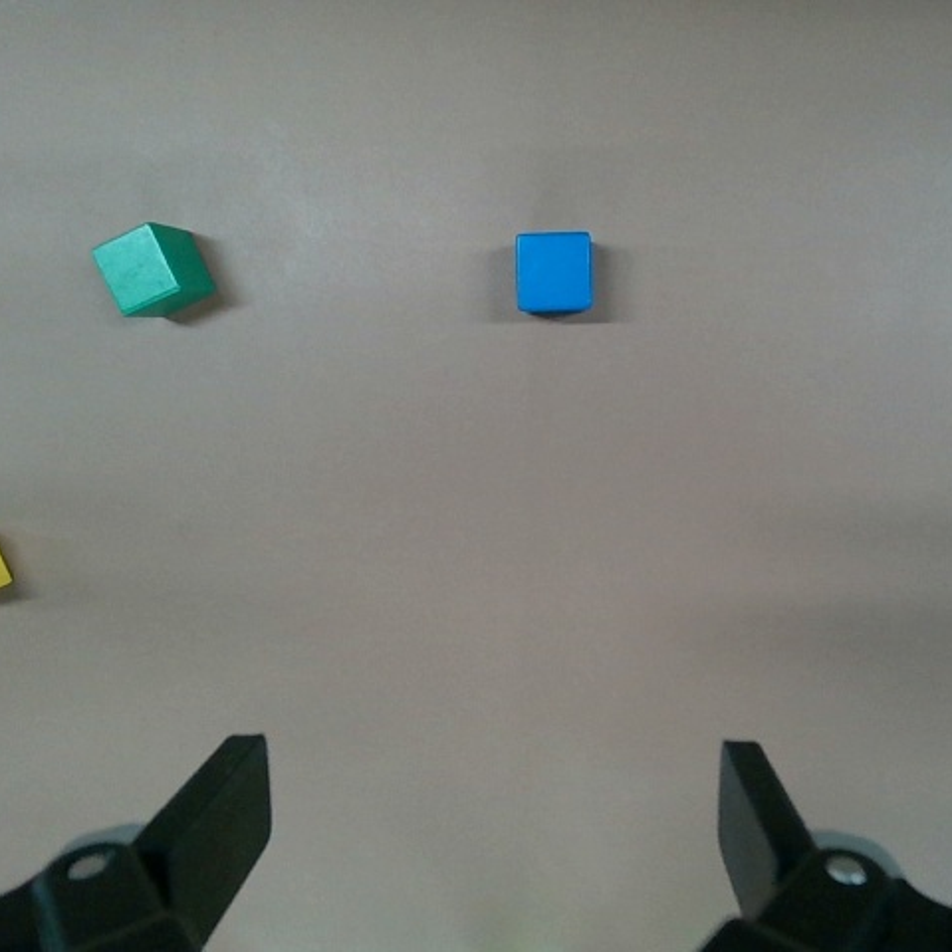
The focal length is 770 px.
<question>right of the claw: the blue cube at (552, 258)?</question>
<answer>Yes</answer>
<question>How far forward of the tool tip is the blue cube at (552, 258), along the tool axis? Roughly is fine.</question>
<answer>Approximately 14 inches</answer>
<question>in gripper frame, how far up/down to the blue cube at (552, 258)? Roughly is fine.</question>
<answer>Up: 6 inches</answer>
